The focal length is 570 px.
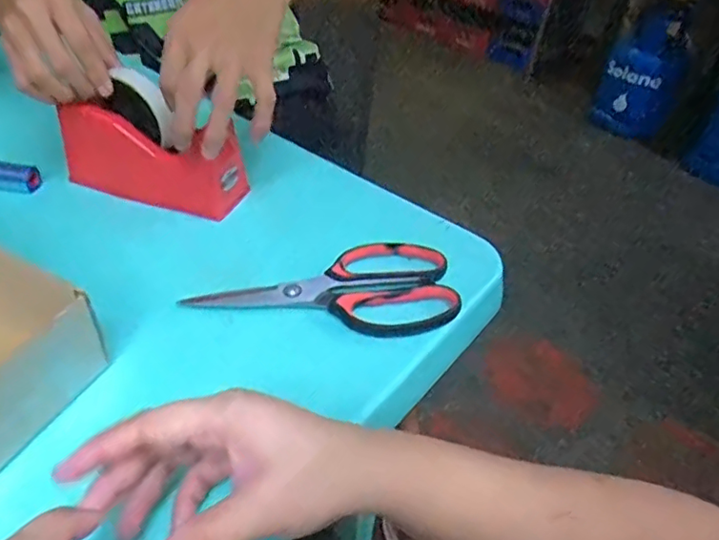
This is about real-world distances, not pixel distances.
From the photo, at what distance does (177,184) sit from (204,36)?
13.2 centimetres

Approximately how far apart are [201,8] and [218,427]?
32.0 centimetres

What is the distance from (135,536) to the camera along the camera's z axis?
289 millimetres

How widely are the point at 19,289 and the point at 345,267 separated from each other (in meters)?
0.246

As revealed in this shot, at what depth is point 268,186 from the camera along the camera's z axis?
554 millimetres

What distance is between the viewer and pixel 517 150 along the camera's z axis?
0.659m

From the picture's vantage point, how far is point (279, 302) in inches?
17.38

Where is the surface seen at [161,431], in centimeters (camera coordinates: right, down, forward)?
(-9.3, 7.6, 26.9)

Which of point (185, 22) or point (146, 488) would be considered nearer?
point (146, 488)

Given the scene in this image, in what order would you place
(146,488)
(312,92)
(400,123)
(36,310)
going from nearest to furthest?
(146,488) < (36,310) < (400,123) < (312,92)

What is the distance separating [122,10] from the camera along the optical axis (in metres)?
0.780

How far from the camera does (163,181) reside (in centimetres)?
50.9

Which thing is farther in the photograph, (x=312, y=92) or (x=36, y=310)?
(x=312, y=92)

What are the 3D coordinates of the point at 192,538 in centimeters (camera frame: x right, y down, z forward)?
(-6.9, 11.1, 23.8)

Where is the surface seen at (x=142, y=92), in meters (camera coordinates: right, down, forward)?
(-0.183, -0.150, 0.484)

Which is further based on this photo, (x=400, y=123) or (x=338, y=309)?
(x=400, y=123)

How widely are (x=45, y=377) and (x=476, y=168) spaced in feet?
1.821

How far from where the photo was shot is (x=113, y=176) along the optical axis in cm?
52.1

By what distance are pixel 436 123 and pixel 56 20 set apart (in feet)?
1.507

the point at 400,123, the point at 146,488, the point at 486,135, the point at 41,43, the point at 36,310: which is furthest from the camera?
the point at 400,123

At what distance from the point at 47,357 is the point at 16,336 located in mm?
60

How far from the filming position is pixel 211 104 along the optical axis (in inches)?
17.22

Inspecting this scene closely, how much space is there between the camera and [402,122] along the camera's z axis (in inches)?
31.95
